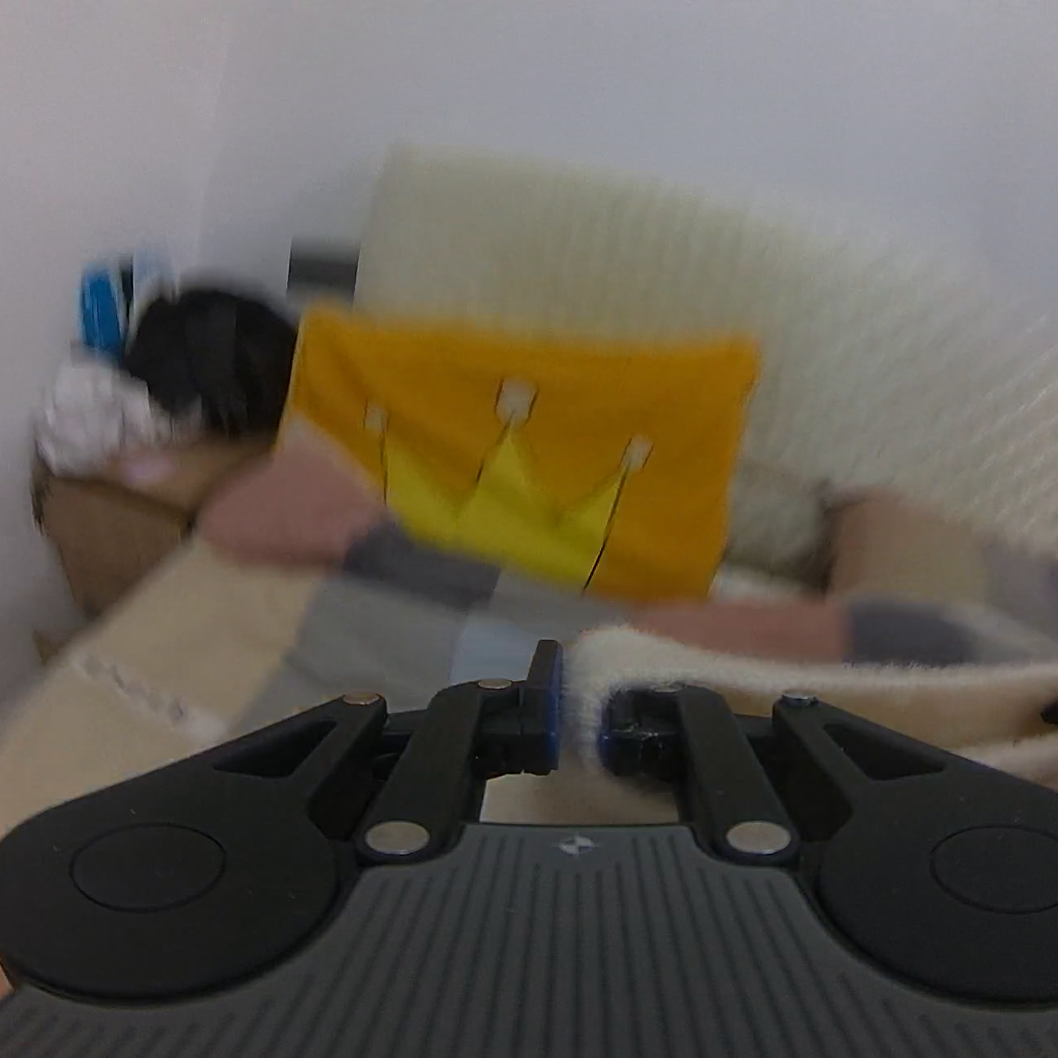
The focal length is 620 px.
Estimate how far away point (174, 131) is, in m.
0.805
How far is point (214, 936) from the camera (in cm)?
3.9
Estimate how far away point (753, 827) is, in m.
0.061
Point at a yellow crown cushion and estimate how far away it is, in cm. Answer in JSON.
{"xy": [532, 467], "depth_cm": 74.3}
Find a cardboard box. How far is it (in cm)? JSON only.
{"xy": [115, 532], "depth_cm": 71.0}
